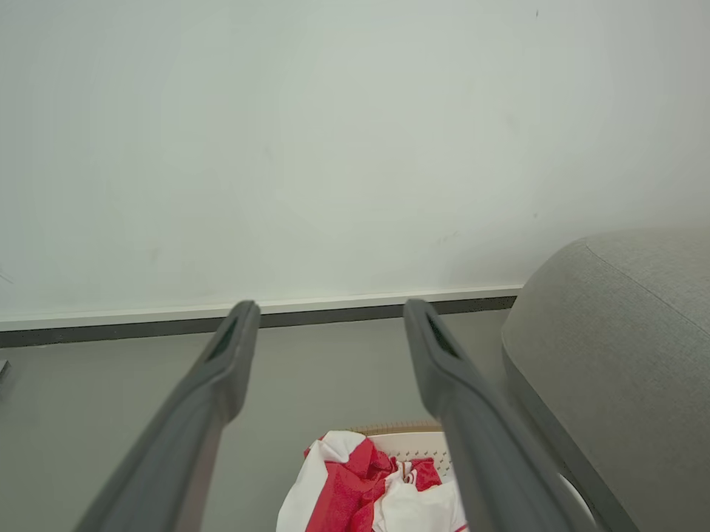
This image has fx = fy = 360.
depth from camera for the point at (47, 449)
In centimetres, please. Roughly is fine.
49 centimetres

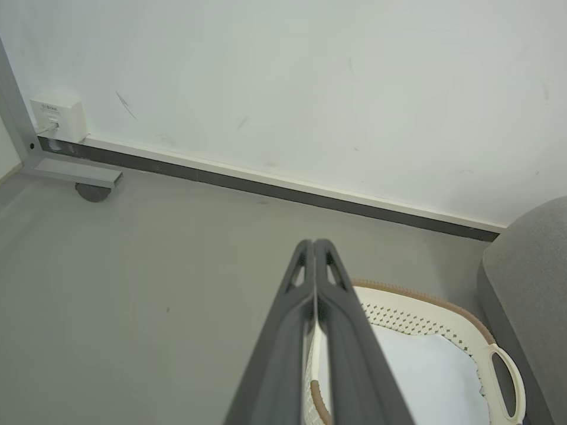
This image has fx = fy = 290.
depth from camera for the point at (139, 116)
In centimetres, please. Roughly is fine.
72 centimetres

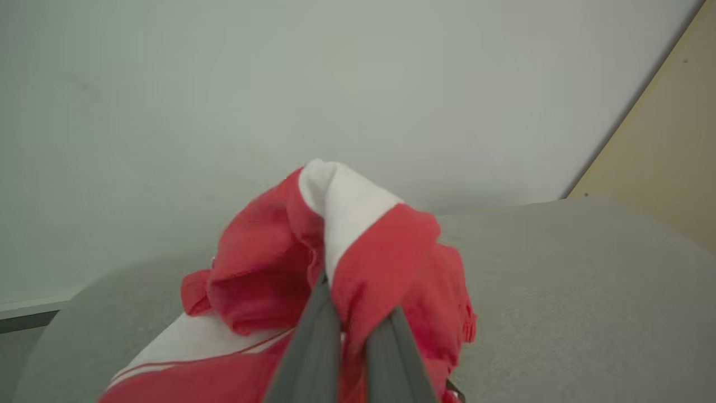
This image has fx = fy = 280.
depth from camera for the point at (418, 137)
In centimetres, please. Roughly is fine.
53 centimetres

